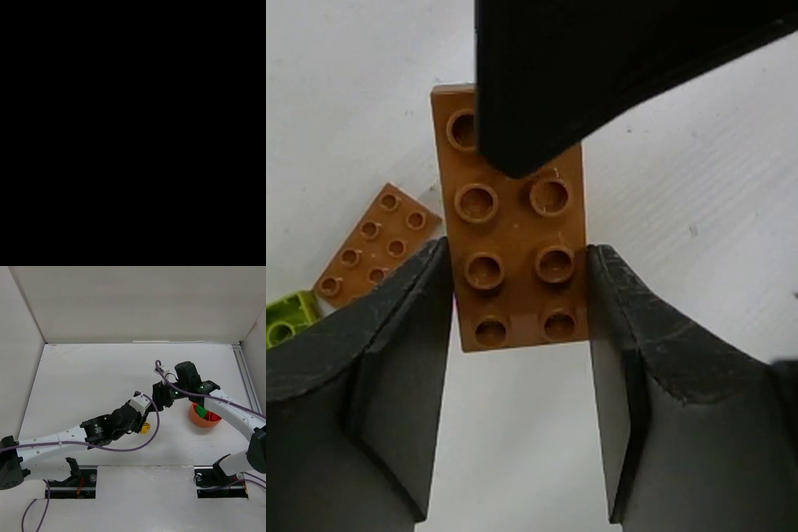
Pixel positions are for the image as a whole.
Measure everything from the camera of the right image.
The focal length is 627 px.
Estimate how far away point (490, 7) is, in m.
0.101
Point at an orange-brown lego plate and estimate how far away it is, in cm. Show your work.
Location: (514, 221)
Opposite edges: (445, 221), (585, 205)
Span in the image = √((585 − 445)² + (221 − 205)²) = 141 px
Actual span ≈ 3.1 cm
Depth = focal length × actual span / span in the image = 627 × 3.1 / 141 = 13.8 cm
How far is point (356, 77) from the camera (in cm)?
32.3
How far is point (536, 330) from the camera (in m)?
0.147
